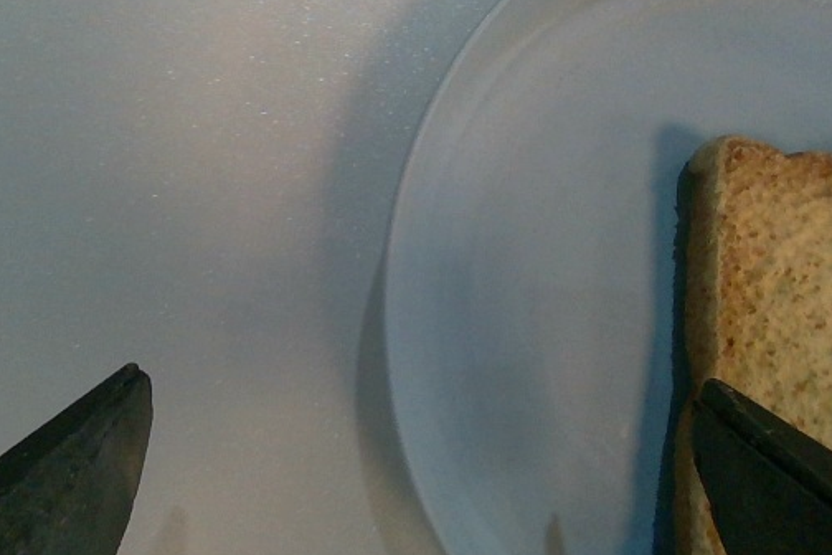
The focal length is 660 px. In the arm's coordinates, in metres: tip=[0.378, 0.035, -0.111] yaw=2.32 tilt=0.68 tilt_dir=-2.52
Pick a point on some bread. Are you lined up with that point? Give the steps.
Bread: at (798, 298)
Where the gripper would land if it went straight down: (369, 379)
Error right in the picture ≈ 0.091 m
Error up in the picture ≈ 0.019 m
Picture right, in the arm's axes = (cos(yaw), sin(yaw)) = (cos(2.32), sin(2.32)) = (-0.681, 0.732)
Picture up, in the arm's axes = (-sin(yaw), cos(yaw)) = (-0.732, -0.681)
Move = error right * picture right + error up * picture up = 0.091 * (-0.681, 0.732) + 0.019 * (-0.732, -0.681) = (-0.076, 0.054) m
Goal = tip + move = (0.378, 0.035) + (-0.076, 0.054) = (0.302, 0.089) m
Distance to move = sqrt((-0.076)^2 + 0.054^2) = 0.093 m
Lined up (within 0.02 m)? 0.093 >= 0.02, so no
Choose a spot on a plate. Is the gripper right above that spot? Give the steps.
Plate: at (542, 230)
Where the gripper would land if it went straight down: (369, 379)
Error right in the picture ≈ 0.040 m
Error up in the picture ≈ 0.035 m
Picture right, in the arm's axes = (cos(yaw), sin(yaw)) = (cos(2.32), sin(2.32)) = (-0.681, 0.732)
Picture up, in the arm's axes = (-sin(yaw), cos(yaw)) = (-0.732, -0.681)
Move = error right * picture right + error up * picture up = 0.040 * (-0.681, 0.732) + 0.035 * (-0.732, -0.681) = (-0.053, 0.005) m
Goal = tip + move = (0.378, 0.035) + (-0.053, 0.005) = (0.325, 0.040) m
Distance to move = sqrt((-0.053)^2 + 0.005^2) = 0.053 m
Lined up (within 0.02 m)? 0.053 >= 0.02, so no
